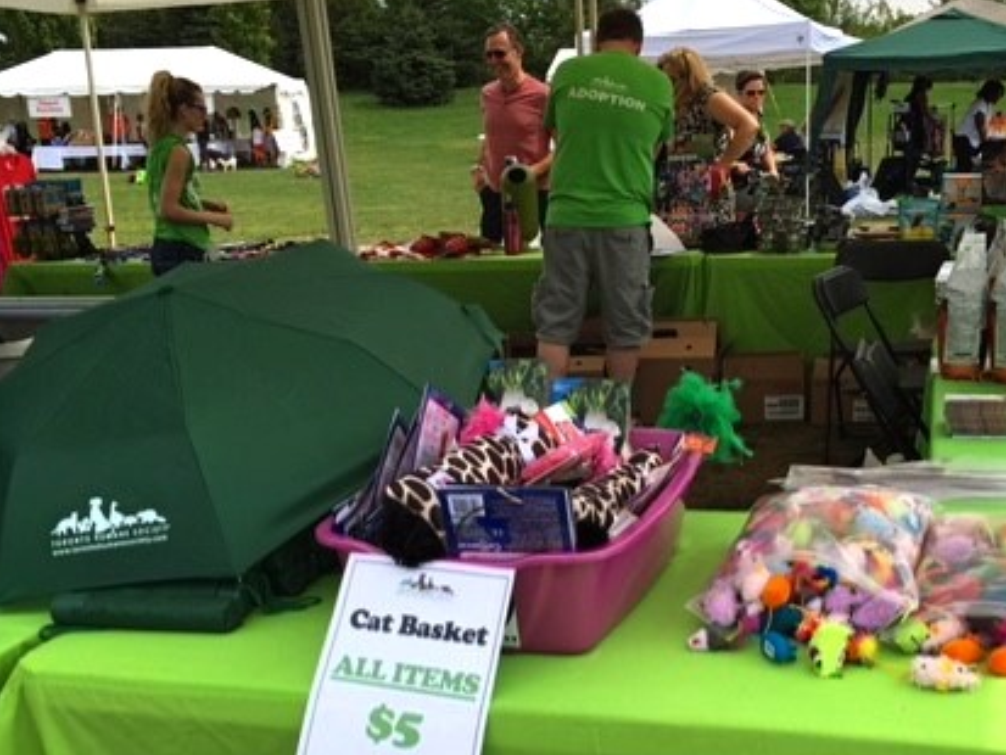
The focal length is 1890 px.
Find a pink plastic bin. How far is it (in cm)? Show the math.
Position in the image: (585, 578)
Opposite edges: (342, 554), (683, 519)
Apparent span = sqrt((683 - 342)^2 + (554 - 519)^2) = 343 px
True span: about 38.7 cm
Depth = focal length * true span / apparent span = 1890 * 38.7 / 343 = 213.2 cm
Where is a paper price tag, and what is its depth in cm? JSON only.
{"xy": [405, 685], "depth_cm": 205.8}
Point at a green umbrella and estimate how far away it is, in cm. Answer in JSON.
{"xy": [203, 420], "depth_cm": 226.7}
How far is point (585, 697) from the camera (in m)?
2.058
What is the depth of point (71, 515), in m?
2.276
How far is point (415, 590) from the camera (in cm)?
208.1
